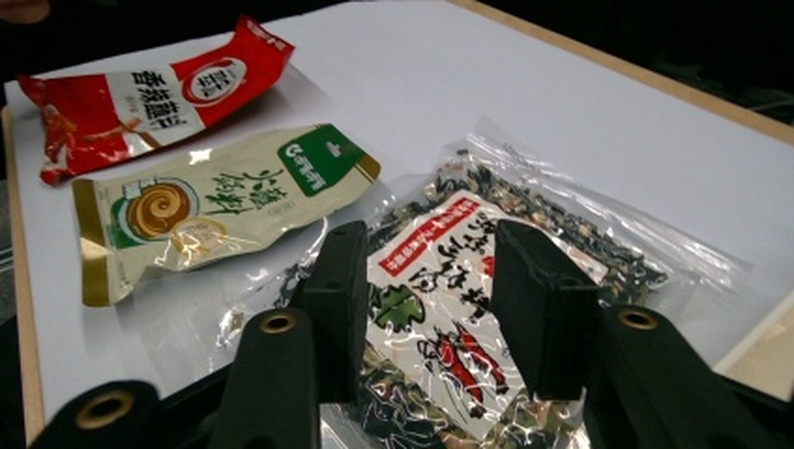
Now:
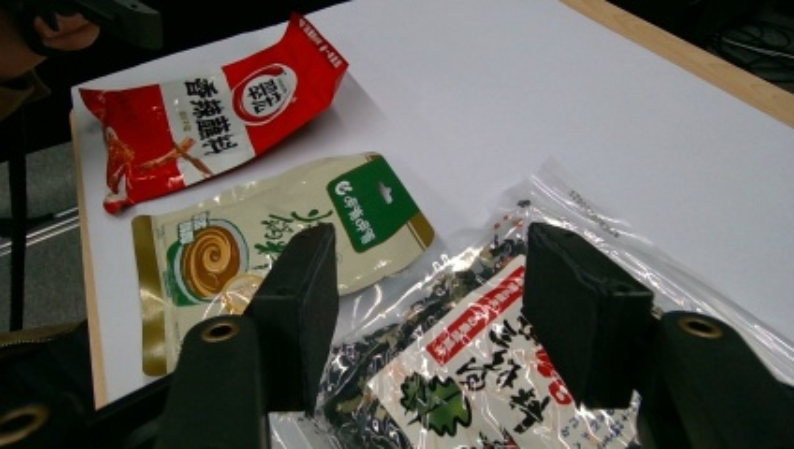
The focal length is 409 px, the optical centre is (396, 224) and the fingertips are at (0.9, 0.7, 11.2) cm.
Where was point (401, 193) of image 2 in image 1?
[349, 147]
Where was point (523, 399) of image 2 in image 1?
[473, 296]
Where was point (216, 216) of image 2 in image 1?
[165, 175]
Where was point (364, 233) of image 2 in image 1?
[315, 182]
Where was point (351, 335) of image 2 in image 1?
[305, 260]
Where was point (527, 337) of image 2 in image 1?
[473, 249]
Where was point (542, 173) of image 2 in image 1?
[476, 132]
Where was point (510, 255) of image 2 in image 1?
[452, 190]
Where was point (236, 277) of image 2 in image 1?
[187, 220]
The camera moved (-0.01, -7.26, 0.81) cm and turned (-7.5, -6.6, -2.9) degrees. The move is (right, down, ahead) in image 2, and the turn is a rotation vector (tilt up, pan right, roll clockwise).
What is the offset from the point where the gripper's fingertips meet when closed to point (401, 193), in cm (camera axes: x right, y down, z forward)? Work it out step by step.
In image 1: (349, 147)
Lens distortion: small
With the camera's turn undone = (349, 147) rotated by (7.5, 6.6, 2.9) degrees = (401, 89)
Disparity in y = 89 - 193 = -104 px
Pixels from centre = 89 - 224 = -135 px
Depth = (focal length · move down - pixels from centre · move ahead) / disparity = (409 · (-7.26) - (-135) · 0.81) / (-104) = (-2969.34 - (-109.35)) / (-104) = -2859.99 / (-104) = 27.5 cm
Right of the camera = (x - centre x) · depth / focal length = (401 - 396) · 27.5 / 409 = 0.3 cm
Down from the camera = (y - centre y) · depth / focal length = (193 - 224) · 27.5 / 409 = -2.1 cm
Offset = (right, down, depth) - fingertips = (0.3, -2.1, 27.5) - (0.9, 0.7, 11.2) = (-0.6, -2.8, 16.3) cm
Between the fingers? no
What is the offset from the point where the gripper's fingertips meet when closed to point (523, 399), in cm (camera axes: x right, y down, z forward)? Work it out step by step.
In image 1: (473, 296)
Lens distortion: small
With the camera's turn undone = (473, 296) rotated by (7.5, 6.6, 2.9) degrees = (519, 248)
Disparity in y = 248 - 399 = -151 px
Pixels from centre = 248 - 224 = 24 px
Depth = (focal length · move down - pixels from centre · move ahead) / disparity = (409 · (-7.26) - 24 · 0.81) / (-151) = (-2969.34 - 19.44) / (-151) = -2988.78 / (-151) = 19.8 cm
Right of the camera = (x - centre x) · depth / focal length = (523 - 396) · 19.8 / 409 = 6.1 cm
Down from the camera = (y - centre y) · depth / focal length = (399 - 224) · 19.8 / 409 = 8.5 cm
Offset = (right, down, depth) - fingertips = (6.1, 8.5, 19.8) - (0.9, 0.7, 11.2) = (5.2, 7.8, 8.6) cm
Between the fingers? no
